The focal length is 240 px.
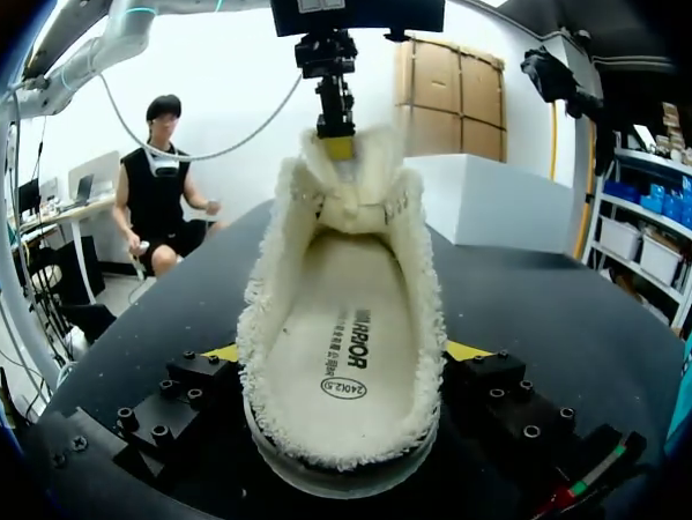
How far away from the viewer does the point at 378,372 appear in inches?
3.53

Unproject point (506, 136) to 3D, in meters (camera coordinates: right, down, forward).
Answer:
(1.121, -0.856, 1.282)

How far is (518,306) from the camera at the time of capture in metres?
0.188

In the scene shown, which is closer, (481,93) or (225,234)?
(225,234)

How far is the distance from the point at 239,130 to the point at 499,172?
1.524 metres

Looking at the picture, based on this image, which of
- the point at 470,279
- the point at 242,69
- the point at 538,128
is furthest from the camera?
the point at 242,69

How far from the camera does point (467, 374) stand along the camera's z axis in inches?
2.77

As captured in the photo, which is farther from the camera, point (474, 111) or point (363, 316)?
point (474, 111)

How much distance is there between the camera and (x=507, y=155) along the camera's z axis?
1329 mm

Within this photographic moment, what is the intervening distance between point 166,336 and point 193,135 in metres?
1.730

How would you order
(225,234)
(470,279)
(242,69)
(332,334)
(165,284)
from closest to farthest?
(332,334), (165,284), (470,279), (225,234), (242,69)

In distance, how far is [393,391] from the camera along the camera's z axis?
0.079 meters

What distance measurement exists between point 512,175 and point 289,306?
38.9 cm

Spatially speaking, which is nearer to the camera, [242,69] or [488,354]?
[488,354]

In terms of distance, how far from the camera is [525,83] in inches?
40.52

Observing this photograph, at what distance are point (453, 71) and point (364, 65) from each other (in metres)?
0.584

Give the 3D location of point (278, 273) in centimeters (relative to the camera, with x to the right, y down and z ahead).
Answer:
(-2.8, 0.6, 10.0)

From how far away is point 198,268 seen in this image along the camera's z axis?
229 millimetres

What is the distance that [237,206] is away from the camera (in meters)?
1.499

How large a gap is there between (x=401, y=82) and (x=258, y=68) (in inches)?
36.34

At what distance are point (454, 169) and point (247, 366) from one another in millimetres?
385

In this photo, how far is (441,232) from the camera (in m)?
0.402

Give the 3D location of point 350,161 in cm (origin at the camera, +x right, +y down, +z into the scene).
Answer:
(0.3, -7.5, 17.6)
